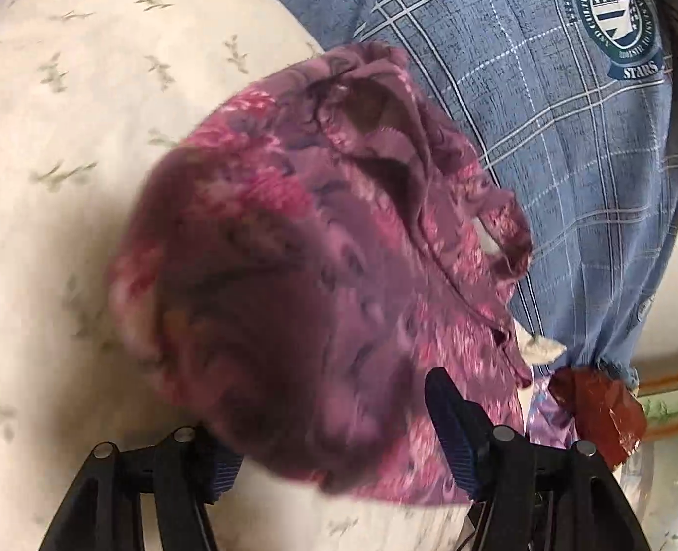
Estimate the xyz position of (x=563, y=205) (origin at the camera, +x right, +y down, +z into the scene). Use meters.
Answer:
(0.248, -0.082, 0.261)

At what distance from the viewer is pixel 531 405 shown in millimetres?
480

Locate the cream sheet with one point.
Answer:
(65,169)

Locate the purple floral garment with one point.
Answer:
(311,278)

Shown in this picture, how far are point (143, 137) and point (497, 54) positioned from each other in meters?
0.24

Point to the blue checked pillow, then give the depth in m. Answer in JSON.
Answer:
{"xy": [558, 169], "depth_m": 0.234}

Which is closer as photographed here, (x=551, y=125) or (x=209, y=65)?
(x=209, y=65)

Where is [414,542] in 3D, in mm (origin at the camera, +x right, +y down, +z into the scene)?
(61, 216, 168)

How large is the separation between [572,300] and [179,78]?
20.10 inches

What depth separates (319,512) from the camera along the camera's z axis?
0.11 meters

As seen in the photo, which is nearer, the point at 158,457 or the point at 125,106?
the point at 158,457

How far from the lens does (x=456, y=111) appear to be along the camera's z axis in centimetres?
20.0

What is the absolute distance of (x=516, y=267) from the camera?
0.27 metres

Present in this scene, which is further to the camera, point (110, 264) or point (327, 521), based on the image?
point (327, 521)

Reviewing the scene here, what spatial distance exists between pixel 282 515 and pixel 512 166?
0.31 meters

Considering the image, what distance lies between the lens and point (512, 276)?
0.900 feet

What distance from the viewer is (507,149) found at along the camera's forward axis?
0.22 metres

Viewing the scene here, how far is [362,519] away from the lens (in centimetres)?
13.2

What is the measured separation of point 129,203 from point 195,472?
9.0 cm

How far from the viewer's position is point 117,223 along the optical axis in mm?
81
